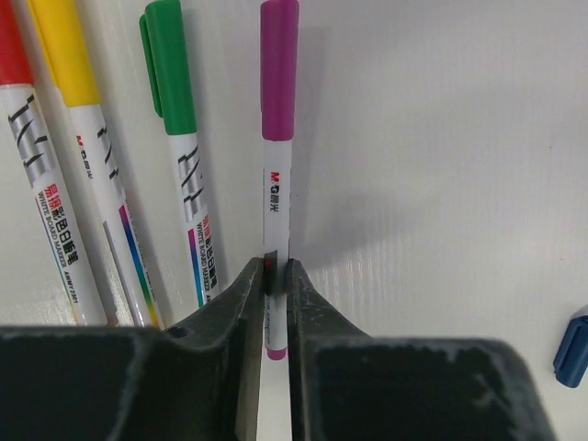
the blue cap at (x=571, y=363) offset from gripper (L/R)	right 150 millimeters
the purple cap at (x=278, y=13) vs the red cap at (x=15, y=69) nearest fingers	the purple cap
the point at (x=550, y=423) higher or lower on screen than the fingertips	lower
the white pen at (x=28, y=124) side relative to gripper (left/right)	left
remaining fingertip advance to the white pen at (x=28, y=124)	18 millimeters
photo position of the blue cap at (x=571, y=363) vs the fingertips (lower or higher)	lower
